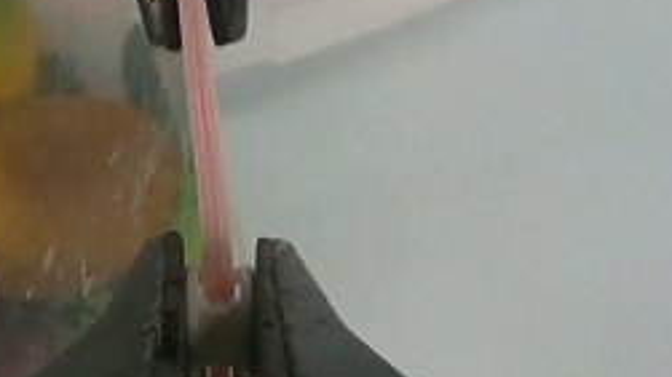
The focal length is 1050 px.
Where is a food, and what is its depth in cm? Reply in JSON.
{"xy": [54, 185], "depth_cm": 30.1}
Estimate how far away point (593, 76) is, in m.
0.589
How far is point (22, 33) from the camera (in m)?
0.319
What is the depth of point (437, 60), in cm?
54.2
